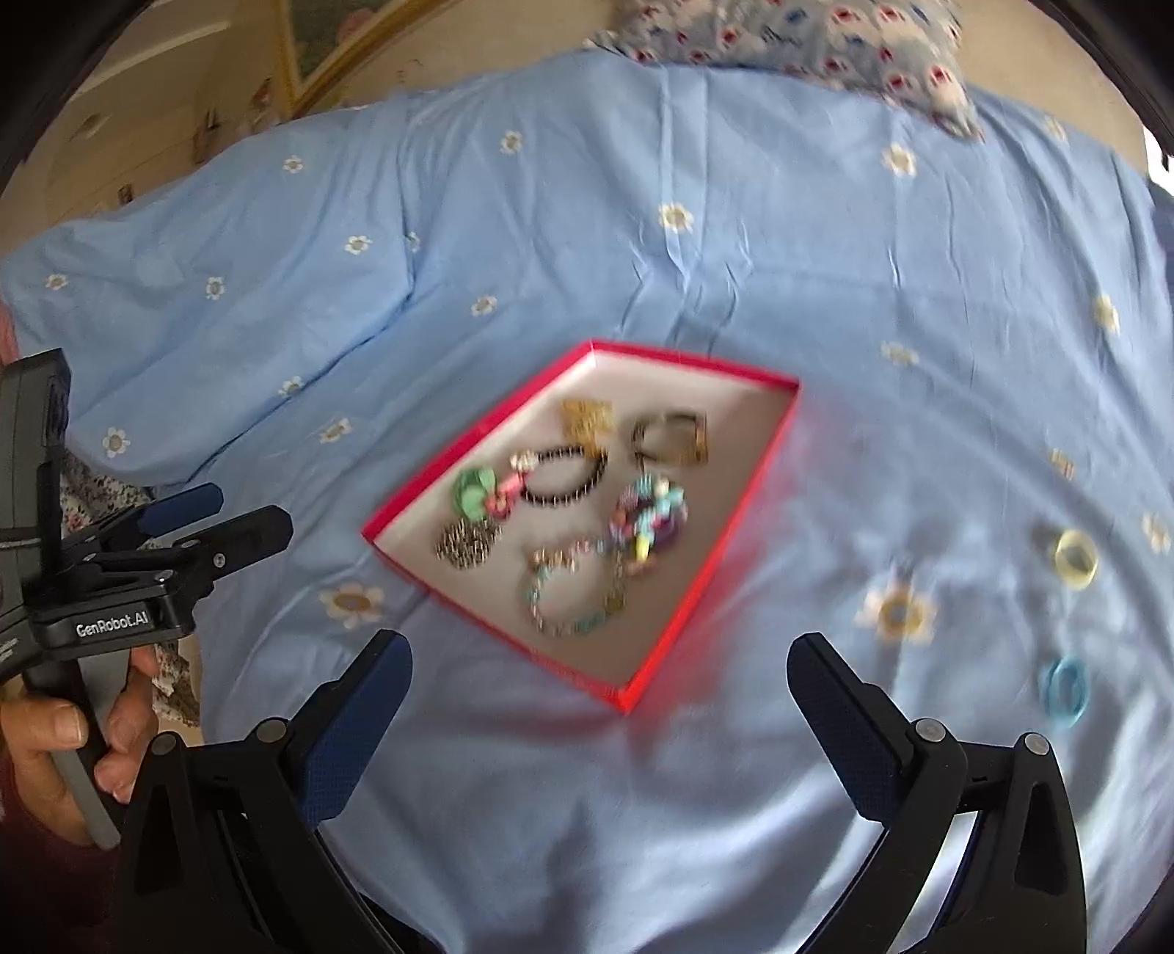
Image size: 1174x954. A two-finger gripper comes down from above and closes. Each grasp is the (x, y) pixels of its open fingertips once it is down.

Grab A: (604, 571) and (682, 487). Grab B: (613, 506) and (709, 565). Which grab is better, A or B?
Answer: A

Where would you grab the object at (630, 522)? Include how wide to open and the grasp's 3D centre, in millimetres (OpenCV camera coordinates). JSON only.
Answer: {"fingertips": [[610, 573], [699, 498]], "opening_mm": 76, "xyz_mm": [36, 18, 263]}

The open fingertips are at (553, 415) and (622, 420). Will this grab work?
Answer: Yes

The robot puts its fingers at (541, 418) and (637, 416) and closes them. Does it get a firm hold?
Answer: Yes

